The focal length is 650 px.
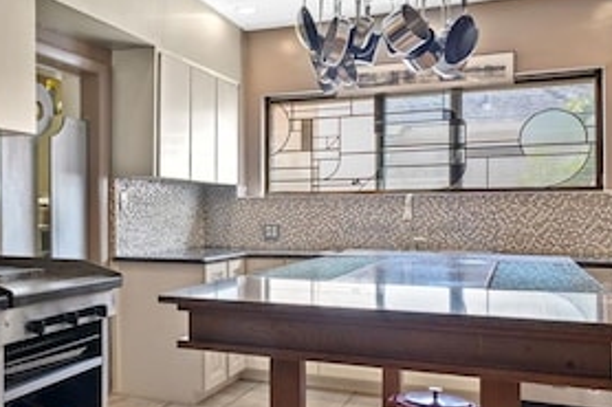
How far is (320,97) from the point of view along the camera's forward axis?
16.8 ft

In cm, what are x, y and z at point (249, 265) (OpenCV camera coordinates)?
(-41, 44, 451)

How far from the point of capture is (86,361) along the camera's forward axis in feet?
8.06

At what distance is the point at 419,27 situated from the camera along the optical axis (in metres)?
2.67

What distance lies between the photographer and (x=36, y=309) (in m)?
2.13

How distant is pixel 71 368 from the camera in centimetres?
237

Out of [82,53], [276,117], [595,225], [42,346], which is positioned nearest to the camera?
[42,346]

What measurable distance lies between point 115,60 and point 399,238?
7.53 ft

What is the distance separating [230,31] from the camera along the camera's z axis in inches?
194

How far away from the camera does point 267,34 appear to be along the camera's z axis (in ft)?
16.9

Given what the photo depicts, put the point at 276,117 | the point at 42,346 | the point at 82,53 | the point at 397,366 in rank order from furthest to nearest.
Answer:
1. the point at 276,117
2. the point at 82,53
3. the point at 42,346
4. the point at 397,366

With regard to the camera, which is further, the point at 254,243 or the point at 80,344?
the point at 254,243

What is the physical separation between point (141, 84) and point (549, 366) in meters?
3.19

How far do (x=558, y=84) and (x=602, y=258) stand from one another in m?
1.24

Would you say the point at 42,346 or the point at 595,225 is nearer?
the point at 42,346

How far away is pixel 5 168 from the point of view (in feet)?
9.87

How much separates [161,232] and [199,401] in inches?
49.4

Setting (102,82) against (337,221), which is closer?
(102,82)

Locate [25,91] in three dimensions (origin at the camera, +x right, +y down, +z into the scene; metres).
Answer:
(-1.26, -0.50, 2.78)

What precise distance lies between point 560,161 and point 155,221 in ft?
9.05

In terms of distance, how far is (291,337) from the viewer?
1.42 metres

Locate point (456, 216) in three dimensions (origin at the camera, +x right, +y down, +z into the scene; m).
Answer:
(1.00, 0.10, 4.64)

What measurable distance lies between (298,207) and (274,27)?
55.7 inches
